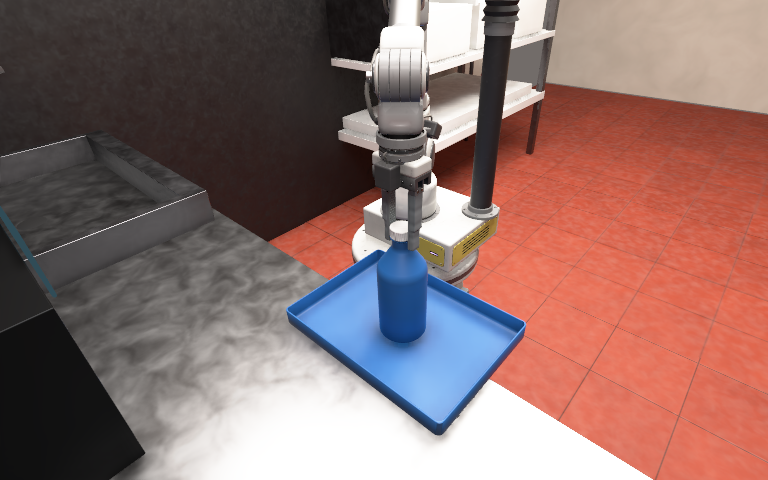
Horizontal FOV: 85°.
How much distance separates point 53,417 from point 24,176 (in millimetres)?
1309

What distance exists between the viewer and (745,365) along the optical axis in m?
1.768

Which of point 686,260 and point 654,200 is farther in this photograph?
point 654,200

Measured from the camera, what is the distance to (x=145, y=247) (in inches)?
40.41

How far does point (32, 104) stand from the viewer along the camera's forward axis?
1594mm

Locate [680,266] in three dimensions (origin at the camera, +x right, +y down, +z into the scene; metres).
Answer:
(1.651, 0.148, 2.334)

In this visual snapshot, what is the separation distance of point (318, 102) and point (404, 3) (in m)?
2.110

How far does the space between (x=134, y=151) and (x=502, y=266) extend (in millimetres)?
1859

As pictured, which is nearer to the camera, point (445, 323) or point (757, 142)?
point (445, 323)

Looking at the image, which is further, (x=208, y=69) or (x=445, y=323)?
(x=208, y=69)

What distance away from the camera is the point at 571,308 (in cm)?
208.7

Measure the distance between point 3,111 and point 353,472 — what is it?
1.847 metres

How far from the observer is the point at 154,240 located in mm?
1037

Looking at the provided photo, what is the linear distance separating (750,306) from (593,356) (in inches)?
36.50

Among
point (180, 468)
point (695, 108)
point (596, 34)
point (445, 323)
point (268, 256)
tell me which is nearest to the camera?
point (180, 468)

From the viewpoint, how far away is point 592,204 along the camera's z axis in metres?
2.941

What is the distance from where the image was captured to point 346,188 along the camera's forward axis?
9.989 feet

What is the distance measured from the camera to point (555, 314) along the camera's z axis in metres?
2.056

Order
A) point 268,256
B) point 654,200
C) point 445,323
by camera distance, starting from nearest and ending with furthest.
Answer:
point 445,323, point 268,256, point 654,200

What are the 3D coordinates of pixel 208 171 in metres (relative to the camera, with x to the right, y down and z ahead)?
(-0.927, -0.362, 2.213)

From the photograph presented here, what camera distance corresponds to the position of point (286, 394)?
671mm

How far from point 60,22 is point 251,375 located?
167.8 cm

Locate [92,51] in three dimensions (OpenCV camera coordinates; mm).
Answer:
(-1162, -752, 1672)
